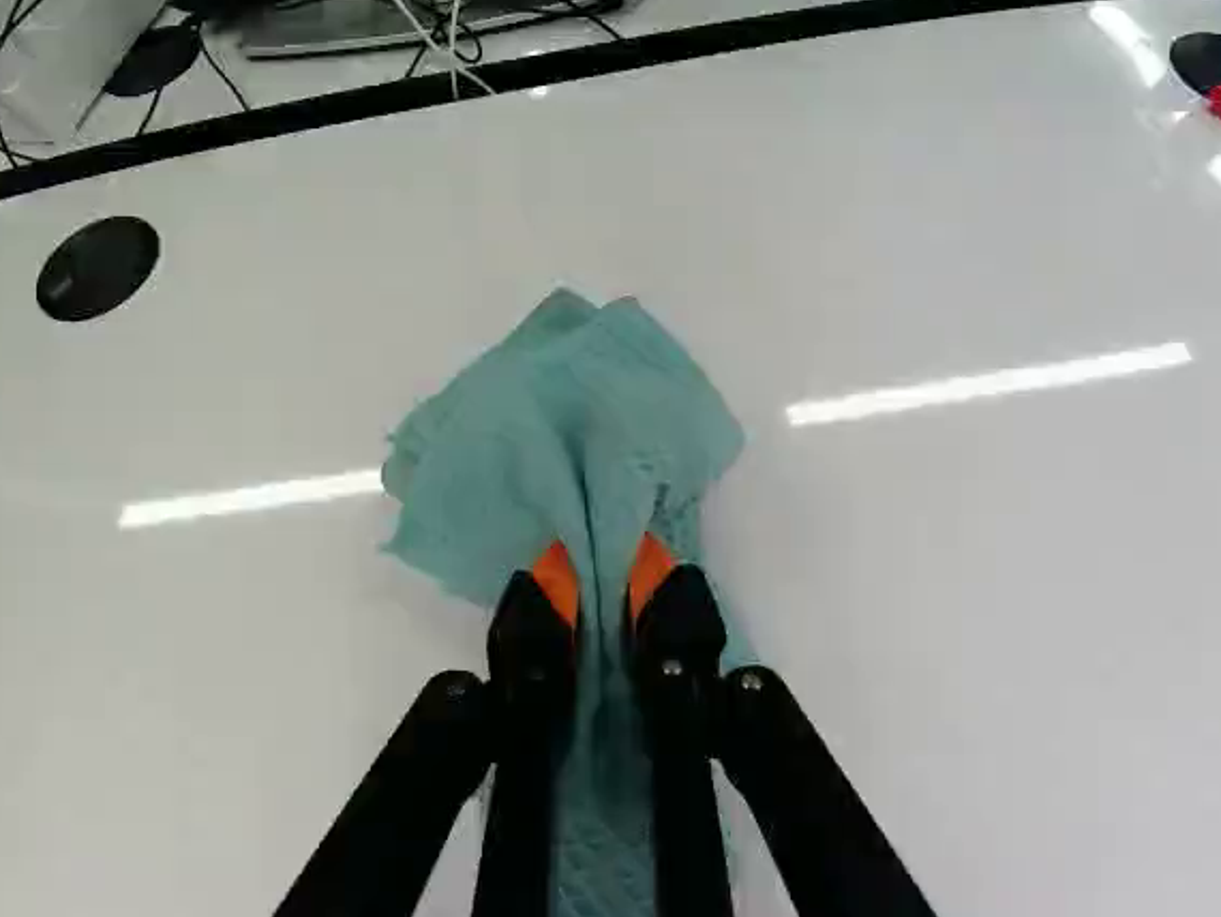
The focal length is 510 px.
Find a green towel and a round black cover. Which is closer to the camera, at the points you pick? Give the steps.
Green towel: at (566, 436), depth ≈ 17.6 cm
Round black cover: at (99, 266), depth ≈ 34.5 cm
Depths: 17.6 < 34.5
Closer: green towel
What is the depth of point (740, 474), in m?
0.263
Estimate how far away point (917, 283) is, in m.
0.301
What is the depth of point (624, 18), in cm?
39.6
